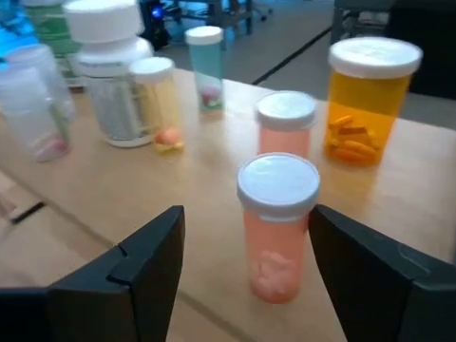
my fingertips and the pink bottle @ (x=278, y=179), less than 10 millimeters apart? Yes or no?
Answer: no
